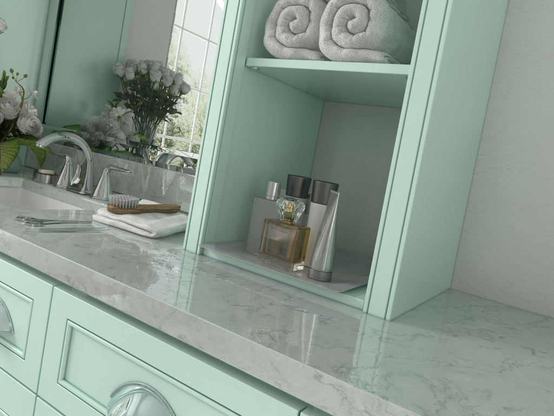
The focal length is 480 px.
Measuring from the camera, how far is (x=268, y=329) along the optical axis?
68 cm

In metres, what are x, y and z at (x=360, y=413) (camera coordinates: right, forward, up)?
(0.09, 0.55, -0.26)

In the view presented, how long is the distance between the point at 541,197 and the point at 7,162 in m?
1.70

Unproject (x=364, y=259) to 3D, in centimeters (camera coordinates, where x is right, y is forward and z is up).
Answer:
(23, 126, -19)

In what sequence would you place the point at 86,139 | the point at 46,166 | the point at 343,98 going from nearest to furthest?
1. the point at 343,98
2. the point at 86,139
3. the point at 46,166

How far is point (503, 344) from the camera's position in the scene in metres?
0.82

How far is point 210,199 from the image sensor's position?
1067mm

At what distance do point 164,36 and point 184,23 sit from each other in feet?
0.35

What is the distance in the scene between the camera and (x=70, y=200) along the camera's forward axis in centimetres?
166

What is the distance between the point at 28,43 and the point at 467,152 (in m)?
1.95

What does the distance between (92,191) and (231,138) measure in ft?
2.54

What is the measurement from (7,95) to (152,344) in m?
1.54

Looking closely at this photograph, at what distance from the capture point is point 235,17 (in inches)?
41.1

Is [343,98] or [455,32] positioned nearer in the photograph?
[455,32]

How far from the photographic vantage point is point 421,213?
0.87 meters

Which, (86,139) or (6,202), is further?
(86,139)

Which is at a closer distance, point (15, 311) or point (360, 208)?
point (15, 311)

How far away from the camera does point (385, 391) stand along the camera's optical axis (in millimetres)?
551

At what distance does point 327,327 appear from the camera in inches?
29.1

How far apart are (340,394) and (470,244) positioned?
741 millimetres

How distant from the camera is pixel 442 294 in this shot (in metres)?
1.12

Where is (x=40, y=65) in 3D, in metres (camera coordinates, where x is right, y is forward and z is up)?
(-1.08, 2.19, 0.56)

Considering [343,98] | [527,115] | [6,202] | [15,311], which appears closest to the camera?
[15,311]
